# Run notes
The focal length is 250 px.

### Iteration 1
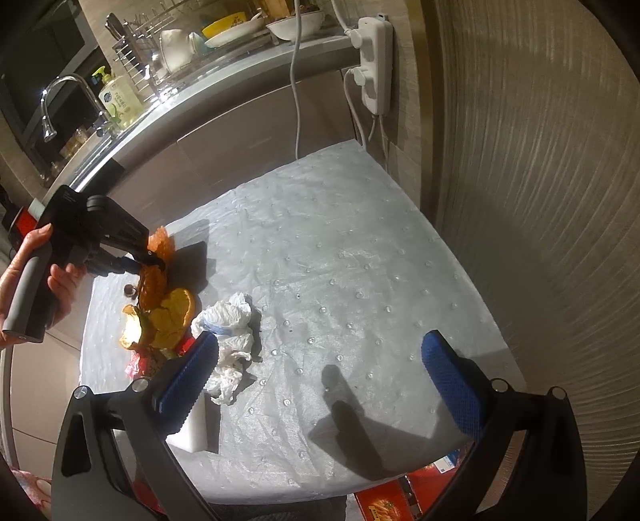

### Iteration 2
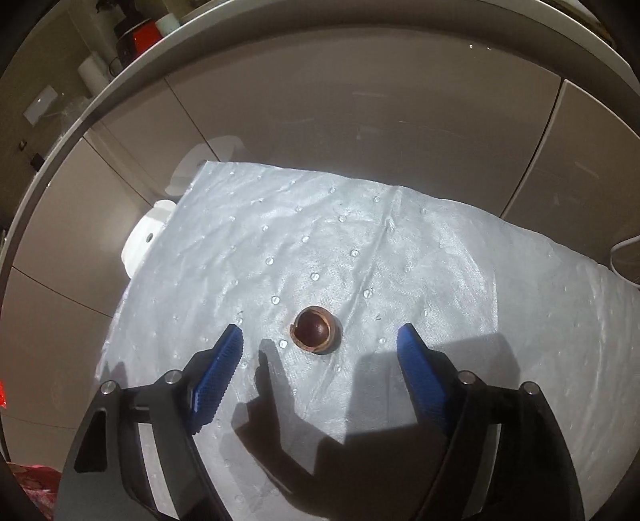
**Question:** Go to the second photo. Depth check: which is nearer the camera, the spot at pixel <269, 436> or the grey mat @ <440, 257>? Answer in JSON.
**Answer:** {"result": "spot at pixel <269, 436>"}

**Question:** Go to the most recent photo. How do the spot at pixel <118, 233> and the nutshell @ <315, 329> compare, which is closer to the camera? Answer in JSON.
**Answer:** {"result": "nutshell @ <315, 329>"}

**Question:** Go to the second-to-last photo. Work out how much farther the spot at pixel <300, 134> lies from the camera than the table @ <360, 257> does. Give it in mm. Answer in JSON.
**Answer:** {"result_mm": 163}

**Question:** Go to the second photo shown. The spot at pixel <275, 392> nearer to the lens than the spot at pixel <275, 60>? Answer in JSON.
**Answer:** {"result": true}

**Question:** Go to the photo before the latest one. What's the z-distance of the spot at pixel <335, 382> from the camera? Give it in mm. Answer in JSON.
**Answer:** {"result_mm": 173}

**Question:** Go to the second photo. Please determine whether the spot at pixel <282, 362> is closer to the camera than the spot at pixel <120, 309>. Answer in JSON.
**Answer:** {"result": true}

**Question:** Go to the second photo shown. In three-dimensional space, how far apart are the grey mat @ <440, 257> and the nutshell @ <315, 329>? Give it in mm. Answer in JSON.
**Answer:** {"result_mm": 85}

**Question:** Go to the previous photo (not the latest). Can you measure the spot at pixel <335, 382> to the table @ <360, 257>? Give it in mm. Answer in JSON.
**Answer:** {"result_mm": 113}

